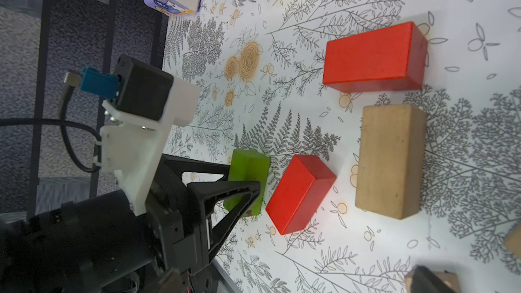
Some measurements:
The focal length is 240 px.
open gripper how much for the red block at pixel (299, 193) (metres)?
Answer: Close to 0.04 metres.
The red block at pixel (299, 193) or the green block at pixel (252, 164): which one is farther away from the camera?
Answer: It's the green block.
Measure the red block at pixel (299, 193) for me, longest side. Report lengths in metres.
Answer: 0.06 metres, roughly.
